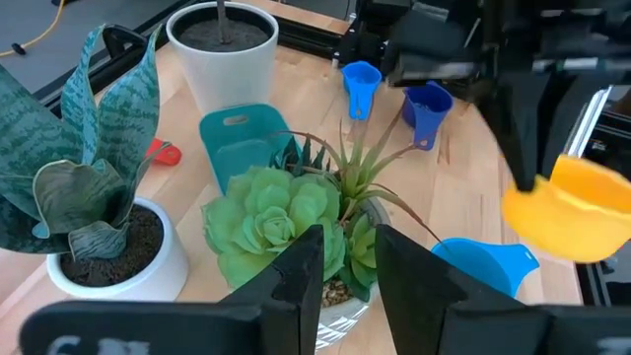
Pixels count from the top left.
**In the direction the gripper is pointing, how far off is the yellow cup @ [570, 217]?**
Approximately 8.4 centimetres.

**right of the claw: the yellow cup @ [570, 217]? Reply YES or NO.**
YES.

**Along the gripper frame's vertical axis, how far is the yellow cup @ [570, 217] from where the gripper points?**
3.4 centimetres down.

